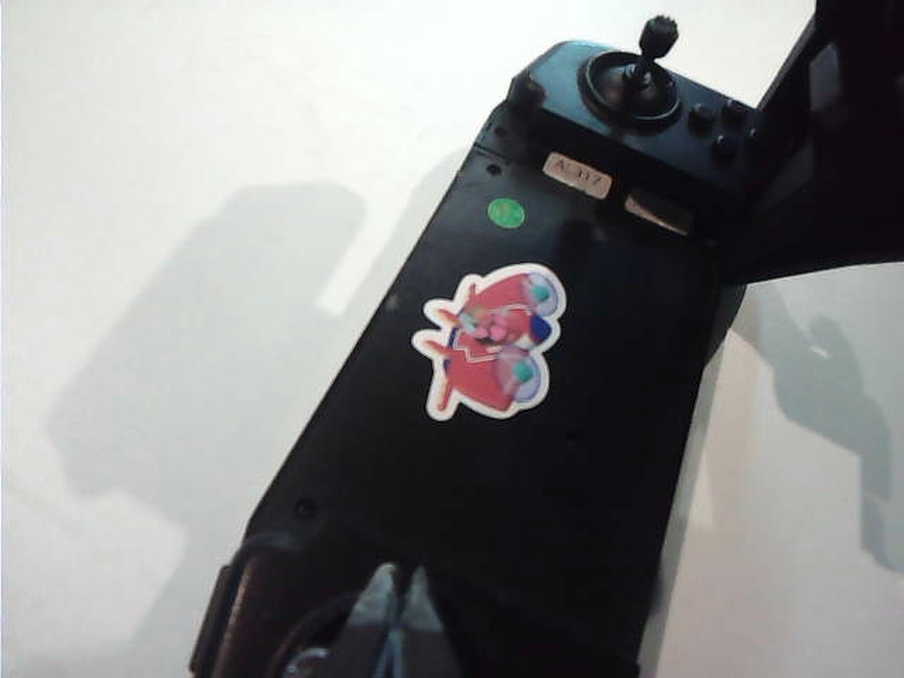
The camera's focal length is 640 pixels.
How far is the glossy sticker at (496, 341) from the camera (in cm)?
15.8
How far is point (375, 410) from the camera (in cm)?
13.8
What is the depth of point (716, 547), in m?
0.19
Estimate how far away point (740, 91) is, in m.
0.28
